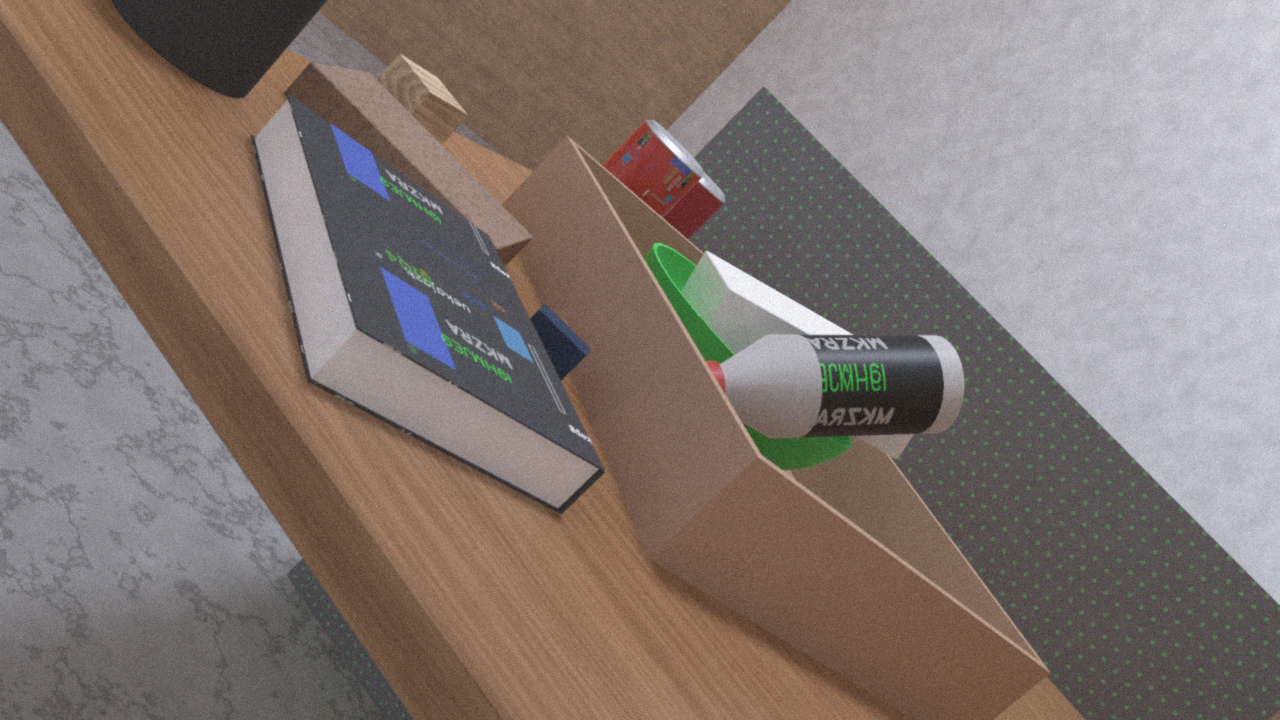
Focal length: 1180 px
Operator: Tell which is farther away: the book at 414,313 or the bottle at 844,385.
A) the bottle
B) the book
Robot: A) the bottle
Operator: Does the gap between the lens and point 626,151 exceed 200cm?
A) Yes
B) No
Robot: B) No
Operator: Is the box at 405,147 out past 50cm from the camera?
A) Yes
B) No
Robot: A) Yes
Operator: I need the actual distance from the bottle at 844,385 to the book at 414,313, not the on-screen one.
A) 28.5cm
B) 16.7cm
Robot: A) 28.5cm
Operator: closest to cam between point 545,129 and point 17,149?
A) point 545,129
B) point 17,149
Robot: B) point 17,149
